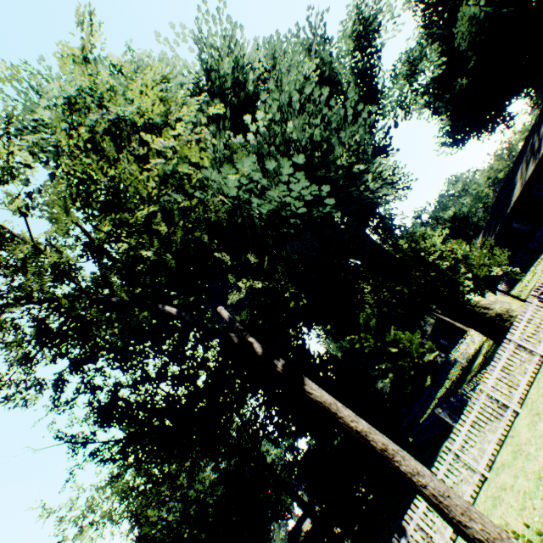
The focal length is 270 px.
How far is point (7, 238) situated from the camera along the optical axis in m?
7.36

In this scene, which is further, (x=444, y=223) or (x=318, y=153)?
(x=444, y=223)

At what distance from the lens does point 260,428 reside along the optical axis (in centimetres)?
1772

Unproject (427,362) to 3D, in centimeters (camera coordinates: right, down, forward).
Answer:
(2457, 1439, 4284)

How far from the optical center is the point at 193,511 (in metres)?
33.8

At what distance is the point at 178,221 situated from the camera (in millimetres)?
10469

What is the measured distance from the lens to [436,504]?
5.77 meters

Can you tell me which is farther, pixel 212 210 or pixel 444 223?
pixel 444 223

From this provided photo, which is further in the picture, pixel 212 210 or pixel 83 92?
pixel 83 92

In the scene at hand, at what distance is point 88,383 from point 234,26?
26542 millimetres

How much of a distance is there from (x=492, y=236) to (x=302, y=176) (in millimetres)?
34312

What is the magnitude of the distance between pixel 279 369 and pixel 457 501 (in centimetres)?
481

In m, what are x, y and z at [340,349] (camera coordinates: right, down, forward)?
(16.73, 18.99, 65.69)

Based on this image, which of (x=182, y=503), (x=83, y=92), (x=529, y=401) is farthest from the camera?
(x=182, y=503)

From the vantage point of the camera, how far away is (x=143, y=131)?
1503cm

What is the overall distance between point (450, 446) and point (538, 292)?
7.55 m

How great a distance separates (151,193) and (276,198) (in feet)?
19.9

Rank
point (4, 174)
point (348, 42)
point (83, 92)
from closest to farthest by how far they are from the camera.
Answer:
point (4, 174)
point (83, 92)
point (348, 42)

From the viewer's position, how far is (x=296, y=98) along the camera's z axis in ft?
51.7

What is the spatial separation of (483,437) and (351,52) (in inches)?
1318

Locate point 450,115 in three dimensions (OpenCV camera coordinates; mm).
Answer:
(24413, -21181, 36938)

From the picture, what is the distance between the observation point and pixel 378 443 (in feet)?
21.6

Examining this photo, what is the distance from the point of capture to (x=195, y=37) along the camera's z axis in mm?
22438
